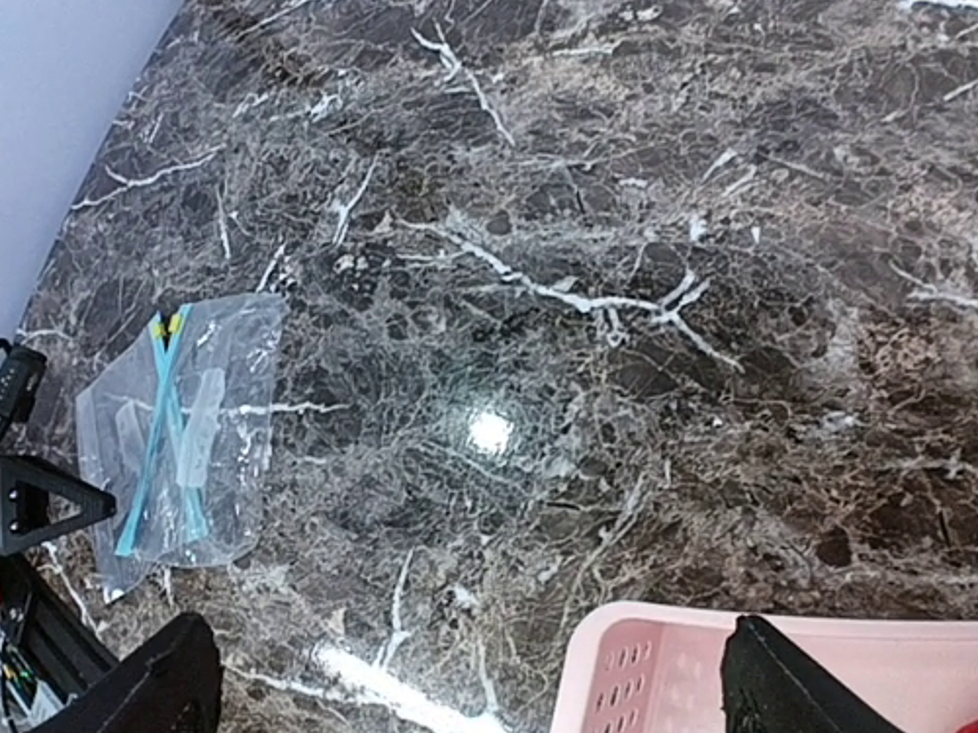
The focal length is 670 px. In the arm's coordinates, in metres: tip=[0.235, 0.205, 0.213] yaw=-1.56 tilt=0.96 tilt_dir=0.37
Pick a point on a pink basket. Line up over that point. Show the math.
Pink basket: pixel (636, 724)
Where the gripper would land: (645, 626)
Gap right in the picture ~ -0.019 m
Gap up in the picture ~ -0.045 m
Picture right, in the arm's axes = (cos(yaw), sin(yaw)) = (cos(-1.56), sin(-1.56)) = (0.011, -1.000)
Picture up, in the arm's axes = (-sin(yaw), cos(yaw)) = (1.000, 0.011)
Move = gap right * picture right + gap up * picture up = -0.019 * (0.011, -1.000) + (-0.045) * (1.000, 0.011) = (-0.045, 0.019) m
New position = tip + move = (0.235, 0.205) + (-0.045, 0.019) = (0.190, 0.224) m
Distance to move = sqrt((-0.045)**2 + 0.019**2) = 0.049 m
Lined up before the move (within 0.02 m)? 0.049 >= 0.02, so no
